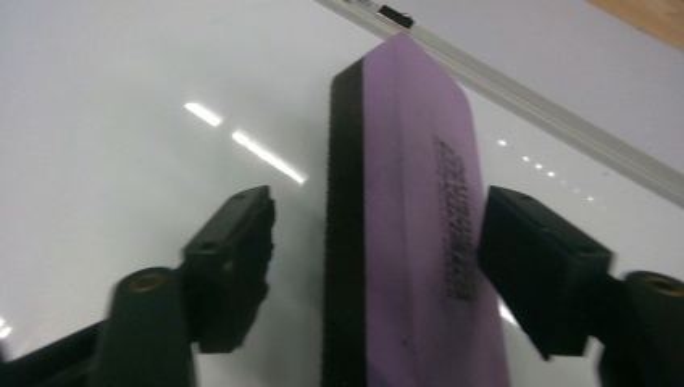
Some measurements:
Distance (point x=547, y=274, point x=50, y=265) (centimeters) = 14.3
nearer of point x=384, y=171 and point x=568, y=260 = point x=568, y=260
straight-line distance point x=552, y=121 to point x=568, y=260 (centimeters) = 12.5
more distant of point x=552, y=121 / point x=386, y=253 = point x=552, y=121
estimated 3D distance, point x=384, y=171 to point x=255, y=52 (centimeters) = 9.6
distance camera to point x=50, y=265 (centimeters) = 11.4
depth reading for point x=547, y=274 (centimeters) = 6.9
